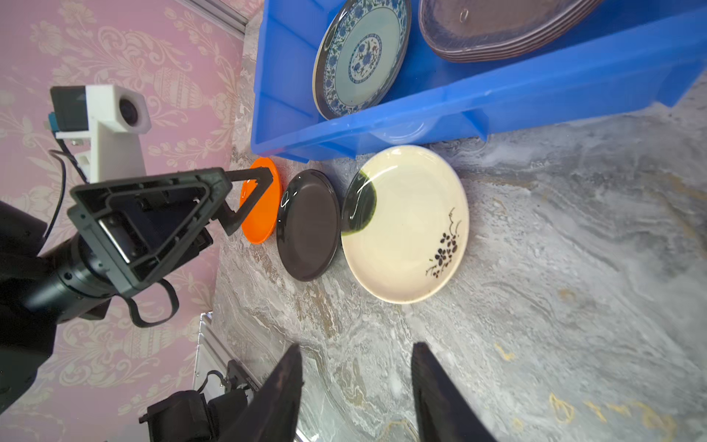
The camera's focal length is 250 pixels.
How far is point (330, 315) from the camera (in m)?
0.336
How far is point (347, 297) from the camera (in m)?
0.318
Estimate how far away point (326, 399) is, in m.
0.328
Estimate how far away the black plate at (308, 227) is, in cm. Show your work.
Physical size ≈ 14.7 cm
Edge pixels: (307, 170), (309, 280)
Apparent size = √((309 - 307)² + (280 - 170)²) = 110 px
Distance from the camera = focal length × physical size / apparent size = 250 × 14.7 / 110 = 33.4 cm
